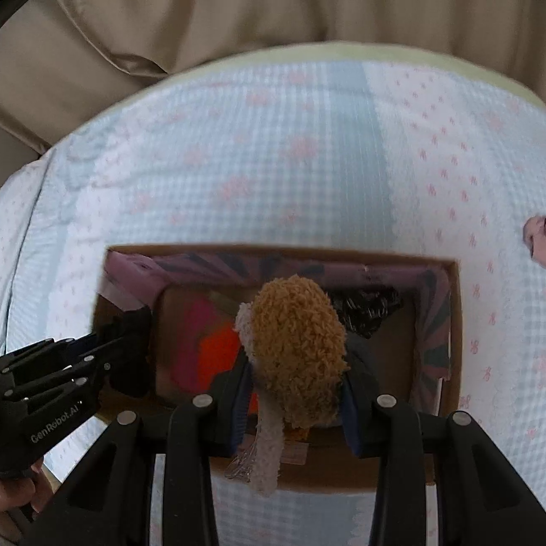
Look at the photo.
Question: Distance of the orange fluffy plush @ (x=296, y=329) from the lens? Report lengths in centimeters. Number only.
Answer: 9.4

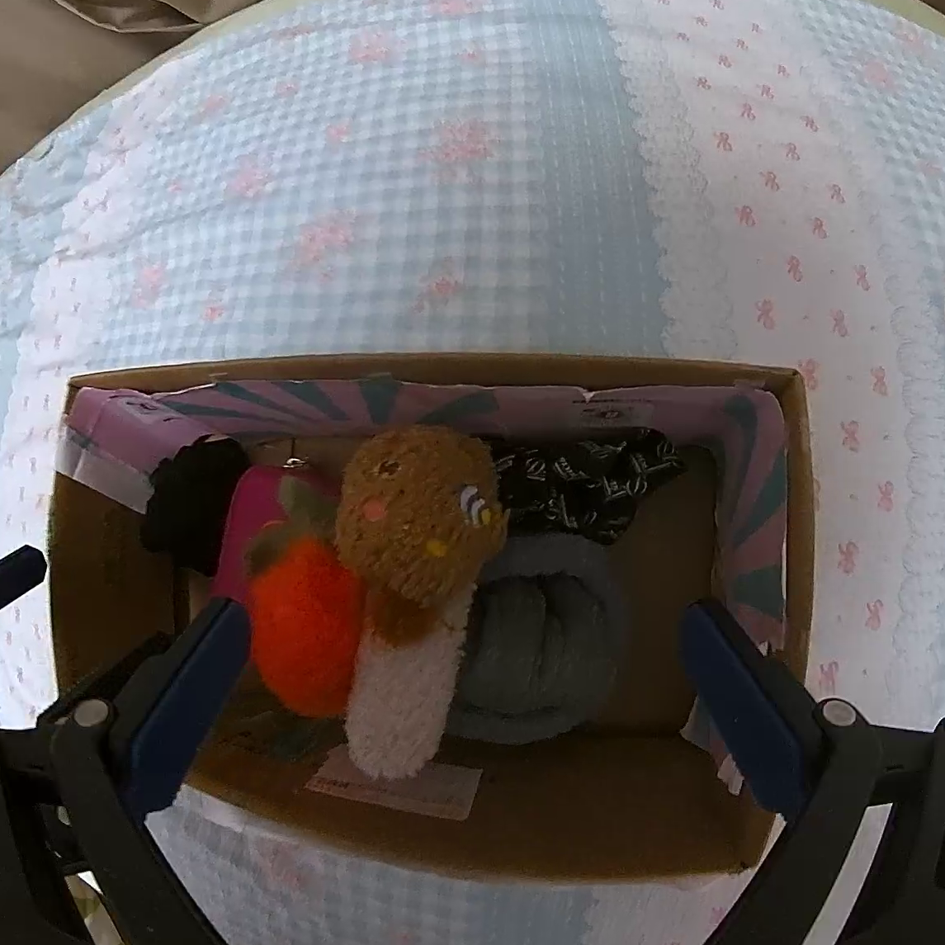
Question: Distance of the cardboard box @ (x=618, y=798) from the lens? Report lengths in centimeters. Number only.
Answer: 15.8

